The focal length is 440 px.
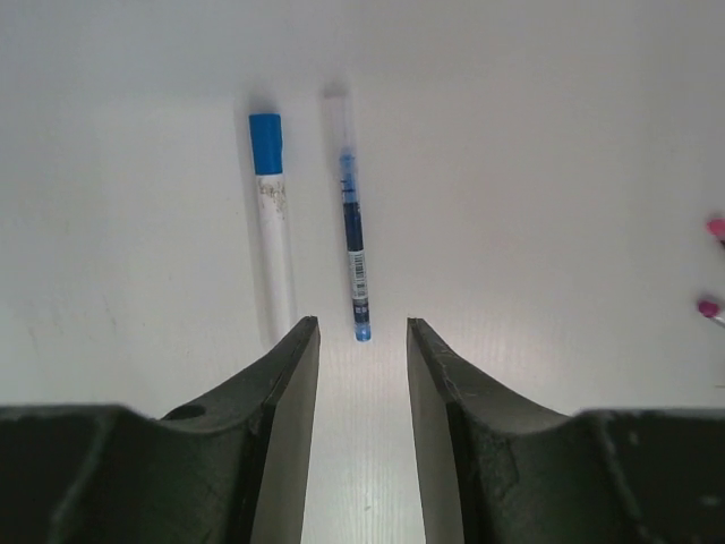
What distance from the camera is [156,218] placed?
249 mm

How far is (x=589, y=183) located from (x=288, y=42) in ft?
0.62

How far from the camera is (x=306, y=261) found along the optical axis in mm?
263

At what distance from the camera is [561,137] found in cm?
25.2

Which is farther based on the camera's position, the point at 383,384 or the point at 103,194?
the point at 383,384

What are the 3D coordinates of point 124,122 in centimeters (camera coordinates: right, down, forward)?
(-12.9, -8.0, 23.4)

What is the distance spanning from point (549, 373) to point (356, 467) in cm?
14.9

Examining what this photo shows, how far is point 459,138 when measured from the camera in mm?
248

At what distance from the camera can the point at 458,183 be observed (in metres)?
0.26

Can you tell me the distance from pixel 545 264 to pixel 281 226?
0.16 metres

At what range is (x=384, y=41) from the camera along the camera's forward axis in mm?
231

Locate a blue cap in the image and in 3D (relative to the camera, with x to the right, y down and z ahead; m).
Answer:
(266,145), at (-0.052, -0.067, 0.232)

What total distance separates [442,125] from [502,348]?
14.7 centimetres

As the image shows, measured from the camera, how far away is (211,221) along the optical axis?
0.827 ft

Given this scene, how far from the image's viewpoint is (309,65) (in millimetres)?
232

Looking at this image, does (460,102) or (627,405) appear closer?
(460,102)

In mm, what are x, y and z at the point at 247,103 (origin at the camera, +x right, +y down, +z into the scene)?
(-63, -91, 235)

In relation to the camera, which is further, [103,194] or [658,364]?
[658,364]
